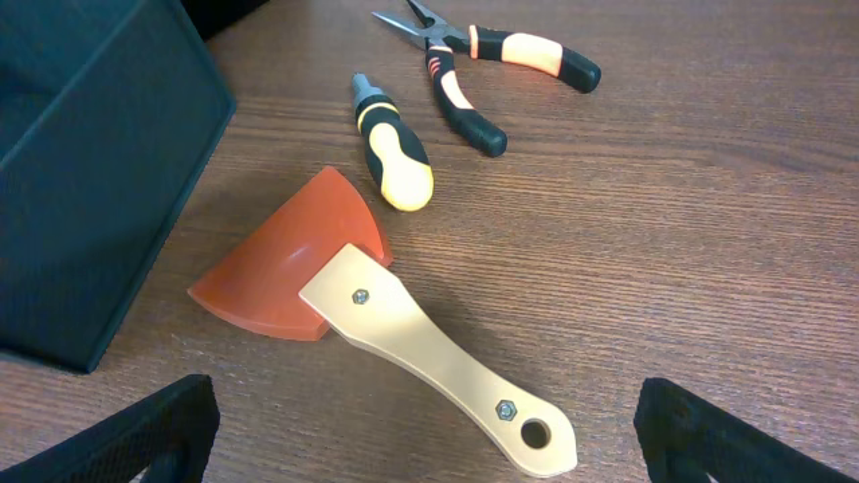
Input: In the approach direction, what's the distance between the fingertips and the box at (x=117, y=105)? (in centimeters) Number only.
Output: 12.6
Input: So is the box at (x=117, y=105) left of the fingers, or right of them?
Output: left
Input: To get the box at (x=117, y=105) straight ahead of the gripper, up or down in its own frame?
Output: up
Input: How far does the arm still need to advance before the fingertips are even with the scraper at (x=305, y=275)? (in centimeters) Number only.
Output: 10.6
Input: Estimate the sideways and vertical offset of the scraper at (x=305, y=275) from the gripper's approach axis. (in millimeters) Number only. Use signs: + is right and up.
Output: (-57, -29)
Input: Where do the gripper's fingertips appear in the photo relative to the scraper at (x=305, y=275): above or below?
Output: below
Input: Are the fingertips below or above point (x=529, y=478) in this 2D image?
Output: above
